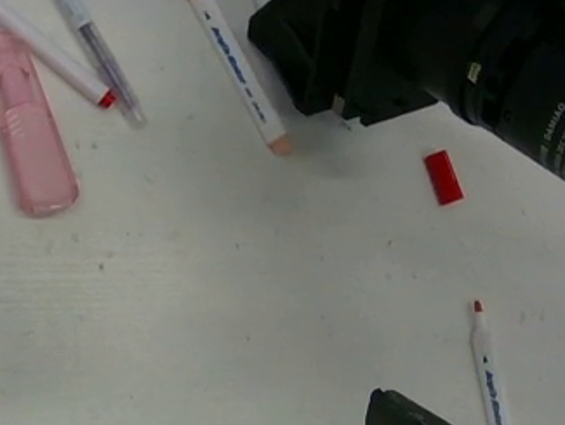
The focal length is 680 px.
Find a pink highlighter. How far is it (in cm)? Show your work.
Location: (46, 180)
Opposite edges: (0, 131), (51, 114)
Span in the image = sqrt((51 - 0)^2 + (131 - 114)^2) = 54 px
Real span ≈ 2.4 cm
Distance from the camera = focal length * real span / span in the image = 680 * 2.4 / 54 = 30.2 cm
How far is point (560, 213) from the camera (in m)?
0.426
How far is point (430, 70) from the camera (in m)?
0.258
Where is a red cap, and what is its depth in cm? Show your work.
Location: (447, 185)
Opposite edges: (434, 153), (453, 202)
Span in the image = sqrt((453 - 434)^2 + (202 - 153)^2) = 53 px
Real span ≈ 3.0 cm
Distance from the camera = focal length * real span / span in the image = 680 * 3.0 / 53 = 38.5 cm
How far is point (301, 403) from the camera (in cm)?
34.9
